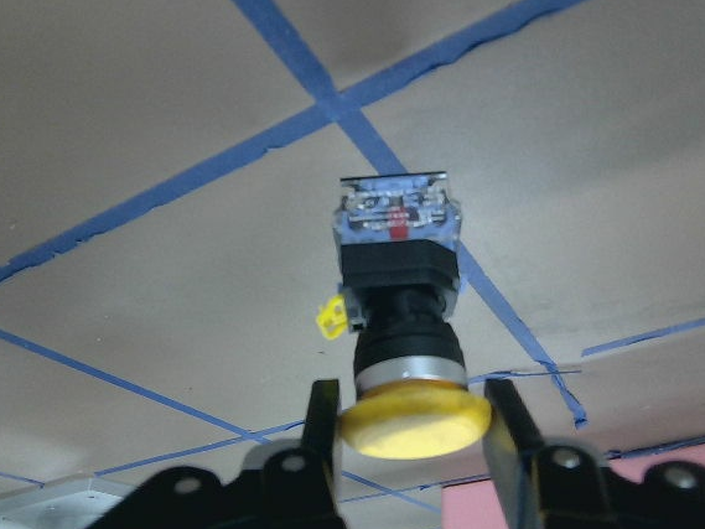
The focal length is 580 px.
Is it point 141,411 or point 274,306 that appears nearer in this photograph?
point 274,306

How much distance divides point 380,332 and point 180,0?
0.362 feet

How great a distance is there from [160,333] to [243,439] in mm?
180

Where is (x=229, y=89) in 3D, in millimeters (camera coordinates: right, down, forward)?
(-40, -57, 192)

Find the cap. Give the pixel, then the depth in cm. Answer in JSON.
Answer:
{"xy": [411, 423], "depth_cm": 13.4}

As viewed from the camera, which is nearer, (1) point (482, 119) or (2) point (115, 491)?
(1) point (482, 119)

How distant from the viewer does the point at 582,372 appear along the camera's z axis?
382 mm

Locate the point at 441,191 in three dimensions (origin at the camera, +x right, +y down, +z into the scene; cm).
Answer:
(2.5, -2.1, 16.4)

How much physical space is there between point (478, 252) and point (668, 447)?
0.384 meters

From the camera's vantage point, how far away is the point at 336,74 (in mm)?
188

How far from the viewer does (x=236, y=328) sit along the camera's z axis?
322 mm

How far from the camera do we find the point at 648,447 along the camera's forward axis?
52.4cm

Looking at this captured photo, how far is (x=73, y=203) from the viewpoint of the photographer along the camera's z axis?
0.236 meters

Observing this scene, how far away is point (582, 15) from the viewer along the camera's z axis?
6.75 inches

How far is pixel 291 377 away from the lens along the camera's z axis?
376 mm

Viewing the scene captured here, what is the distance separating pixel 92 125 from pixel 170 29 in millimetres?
51

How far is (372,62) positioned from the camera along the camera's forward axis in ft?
0.604

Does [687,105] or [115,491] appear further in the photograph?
[115,491]
